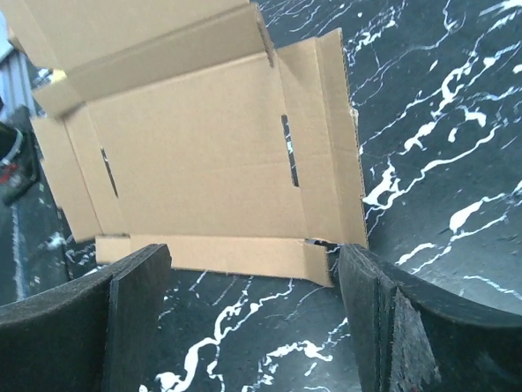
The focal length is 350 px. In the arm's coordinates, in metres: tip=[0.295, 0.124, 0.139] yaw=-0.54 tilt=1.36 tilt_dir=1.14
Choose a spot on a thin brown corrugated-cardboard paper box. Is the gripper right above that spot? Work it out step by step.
Thin brown corrugated-cardboard paper box: pixel (170, 155)
Where the gripper would land: (330, 302)
Gap right in the image ≈ -0.105 m
Gap up in the image ≈ 0.115 m
Image right, in the arm's axes = (cos(yaw), sin(yaw)) = (cos(-0.54), sin(-0.54)) = (0.858, -0.514)
Image up, in the arm's axes = (-sin(yaw), cos(yaw)) = (0.514, 0.858)
Move = gap right * image right + gap up * image up = -0.105 * (0.858, -0.514) + 0.115 * (0.514, 0.858) = (-0.031, 0.153) m
Goal = tip + move = (0.295, 0.124) + (-0.031, 0.153) = (0.264, 0.277) m
Length of the move = sqrt((-0.031)^2 + 0.153^2) = 0.156 m
Lined up (within 0.02 m)? 0.156 >= 0.02, so no
